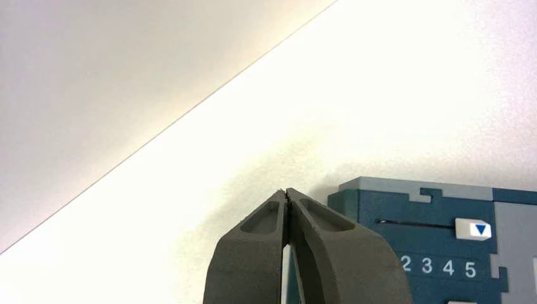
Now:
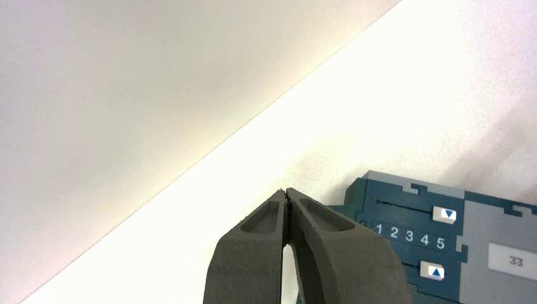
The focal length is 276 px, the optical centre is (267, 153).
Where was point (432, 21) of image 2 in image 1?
out of view
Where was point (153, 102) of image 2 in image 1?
[22, 68]
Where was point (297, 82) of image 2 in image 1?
[270, 50]
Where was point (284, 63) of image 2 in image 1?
[251, 19]
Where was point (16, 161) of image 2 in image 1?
out of view
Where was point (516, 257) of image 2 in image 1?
out of view
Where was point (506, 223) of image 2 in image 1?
out of view
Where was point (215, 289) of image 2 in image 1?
on the gripper
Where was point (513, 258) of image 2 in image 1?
out of view
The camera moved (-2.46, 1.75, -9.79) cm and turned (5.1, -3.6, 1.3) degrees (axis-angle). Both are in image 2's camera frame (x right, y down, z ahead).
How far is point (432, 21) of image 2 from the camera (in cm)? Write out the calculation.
Same point in image 1: out of view, so can't triangulate
Depth ≈ 45.8 cm
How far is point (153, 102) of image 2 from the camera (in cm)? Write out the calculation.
Same point in image 1: (22, 68)
Lens distortion: small
Corrected for the turn = (22, 68) rotated by (-5.1, 3.6, -1.3) degrees = (55, 103)
Parallax in x = 55 − 153 = -98 px
Pixels from centre = 55 − 267 = -212 px
Depth = (focal length × move right − pixels from centre × move ahead) ÷ parallax = (276 × (-2.46) − (-212) × (-9.79)) ÷ (-98) = (-678.96 − 2075.48) ÷ (-98) = -2754.44 ÷ (-98) = 28.1 cm
